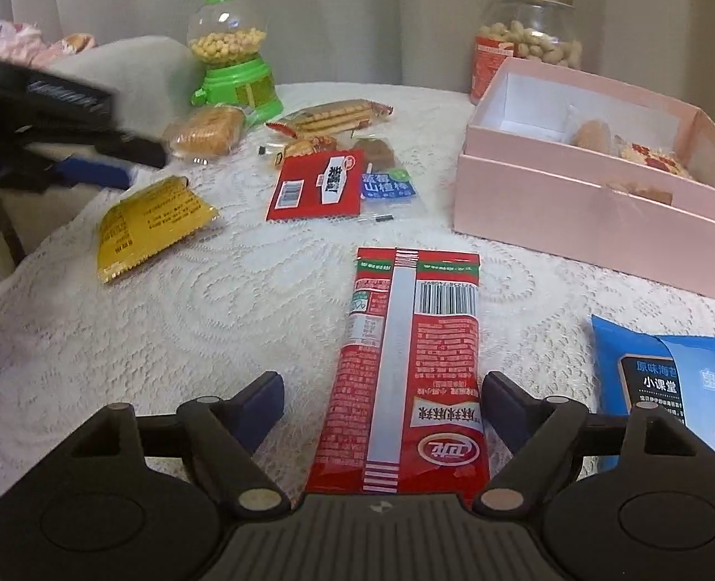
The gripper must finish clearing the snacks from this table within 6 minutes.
Prompt: how far away is the green candy dispenser seen at (233, 69) from the camera in this shot
Response: The green candy dispenser seen at (233, 69) sits about 359 millimetres away.

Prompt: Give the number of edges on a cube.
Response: 12 edges

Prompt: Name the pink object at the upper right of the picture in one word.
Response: Box

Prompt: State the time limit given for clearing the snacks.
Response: 6 minutes

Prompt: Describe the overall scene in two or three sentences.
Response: Several packaged snacks are spread over a table with a white textured tablecloth, with a red packet lying in front of a black gripper. A pink box sits at the right, and a green dispenser and a clear jar of nuts stand at the back. Another dark mechanical part reaches in from the left.

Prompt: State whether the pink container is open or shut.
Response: Open at the top

